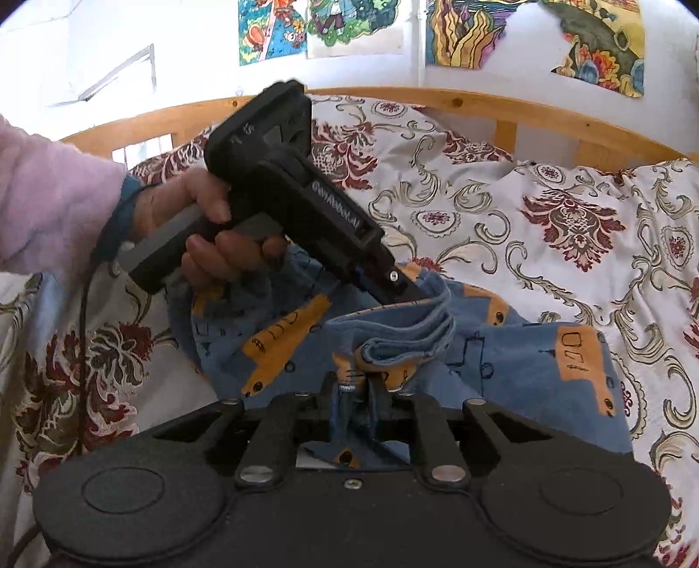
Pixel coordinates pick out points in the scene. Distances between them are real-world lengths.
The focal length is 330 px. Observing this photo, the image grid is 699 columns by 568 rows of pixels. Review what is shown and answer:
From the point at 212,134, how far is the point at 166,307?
16.7 centimetres

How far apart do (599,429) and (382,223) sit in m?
0.329

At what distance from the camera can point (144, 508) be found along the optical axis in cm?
3.8

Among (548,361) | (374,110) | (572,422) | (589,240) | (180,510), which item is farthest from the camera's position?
(374,110)

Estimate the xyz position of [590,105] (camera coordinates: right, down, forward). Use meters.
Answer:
(0.523, -0.435, 0.479)

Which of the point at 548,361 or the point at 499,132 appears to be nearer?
the point at 548,361

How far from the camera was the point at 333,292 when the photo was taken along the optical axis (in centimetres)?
27.1

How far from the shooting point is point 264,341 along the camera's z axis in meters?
0.233

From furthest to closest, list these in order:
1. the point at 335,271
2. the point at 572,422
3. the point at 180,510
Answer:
the point at 335,271 > the point at 572,422 > the point at 180,510

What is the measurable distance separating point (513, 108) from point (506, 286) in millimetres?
468

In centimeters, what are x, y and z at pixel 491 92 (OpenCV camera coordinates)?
(30.7, -46.8, 57.3)

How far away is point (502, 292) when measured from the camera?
0.311m

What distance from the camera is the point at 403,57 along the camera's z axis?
60.5 cm

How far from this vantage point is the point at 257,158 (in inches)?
7.14

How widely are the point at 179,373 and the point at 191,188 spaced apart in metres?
0.139

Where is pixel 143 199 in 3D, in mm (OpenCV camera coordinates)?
(-172, -83, 217)

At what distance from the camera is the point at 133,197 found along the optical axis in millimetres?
216

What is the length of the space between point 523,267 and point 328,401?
32.9cm

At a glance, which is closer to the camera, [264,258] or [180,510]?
[180,510]

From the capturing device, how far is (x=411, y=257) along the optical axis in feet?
1.190

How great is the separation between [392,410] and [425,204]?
16.14 inches

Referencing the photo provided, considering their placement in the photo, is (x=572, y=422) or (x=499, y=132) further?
(x=499, y=132)

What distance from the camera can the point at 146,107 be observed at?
3.178 feet
